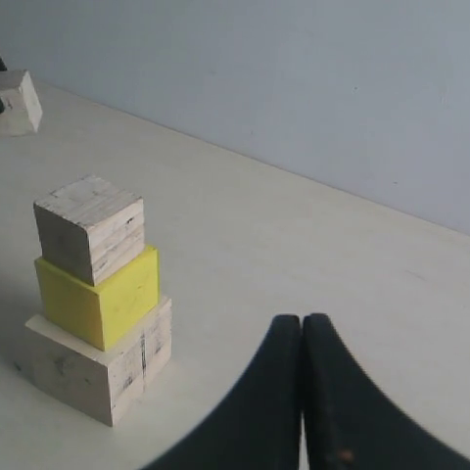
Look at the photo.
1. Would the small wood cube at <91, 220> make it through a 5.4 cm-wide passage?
No.
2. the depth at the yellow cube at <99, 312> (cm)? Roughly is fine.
Roughly 34 cm.
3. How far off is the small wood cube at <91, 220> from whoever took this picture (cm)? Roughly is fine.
Roughly 31 cm.
